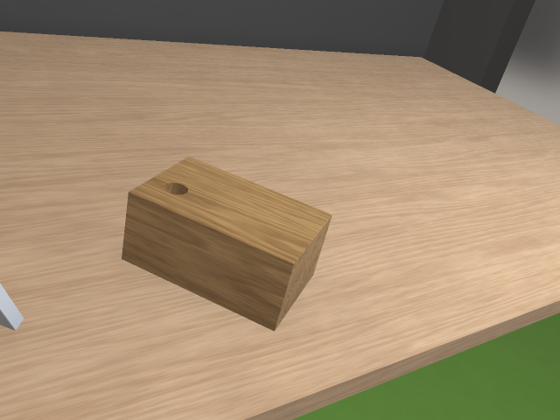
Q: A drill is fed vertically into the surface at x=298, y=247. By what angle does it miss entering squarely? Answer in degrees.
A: 1
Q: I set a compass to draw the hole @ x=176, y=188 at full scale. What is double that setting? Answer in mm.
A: 24
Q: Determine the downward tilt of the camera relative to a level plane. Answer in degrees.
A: 29
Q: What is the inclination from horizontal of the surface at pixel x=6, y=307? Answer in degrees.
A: 90
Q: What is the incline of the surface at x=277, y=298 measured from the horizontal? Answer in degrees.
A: 89
